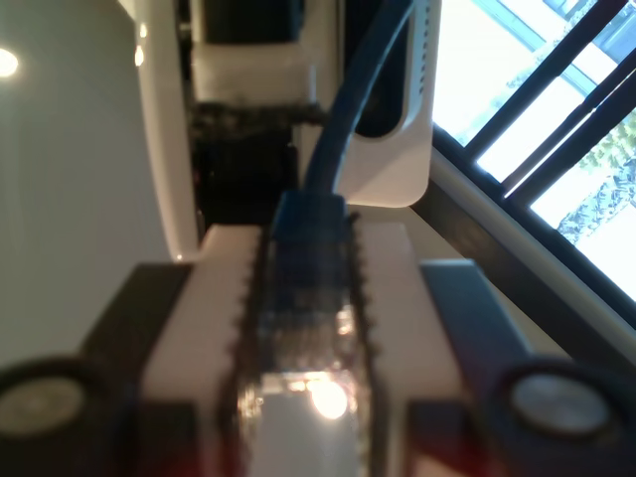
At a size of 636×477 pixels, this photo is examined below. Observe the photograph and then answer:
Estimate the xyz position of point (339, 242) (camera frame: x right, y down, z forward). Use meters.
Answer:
(0.004, 0.000, 0.112)

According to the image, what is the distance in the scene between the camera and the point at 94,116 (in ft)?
4.67

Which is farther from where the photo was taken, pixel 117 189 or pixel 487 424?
pixel 117 189

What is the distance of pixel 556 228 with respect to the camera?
228.4 cm

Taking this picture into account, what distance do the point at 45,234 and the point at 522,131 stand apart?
5.281ft

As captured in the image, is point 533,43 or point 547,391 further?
point 533,43

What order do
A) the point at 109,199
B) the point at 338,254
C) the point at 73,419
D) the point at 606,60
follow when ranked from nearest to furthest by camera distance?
1. the point at 73,419
2. the point at 338,254
3. the point at 109,199
4. the point at 606,60

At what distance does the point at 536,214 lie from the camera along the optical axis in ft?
7.34

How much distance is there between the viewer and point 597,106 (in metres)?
2.08

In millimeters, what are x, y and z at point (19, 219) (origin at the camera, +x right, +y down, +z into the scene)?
(-664, -52, 1367)

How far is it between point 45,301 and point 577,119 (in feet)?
5.83

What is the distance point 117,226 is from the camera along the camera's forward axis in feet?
4.66

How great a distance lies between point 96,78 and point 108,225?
34.6 cm

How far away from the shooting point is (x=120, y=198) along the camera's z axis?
1.42 meters

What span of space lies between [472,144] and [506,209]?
0.877ft

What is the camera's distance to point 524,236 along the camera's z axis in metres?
2.18

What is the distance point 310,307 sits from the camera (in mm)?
100
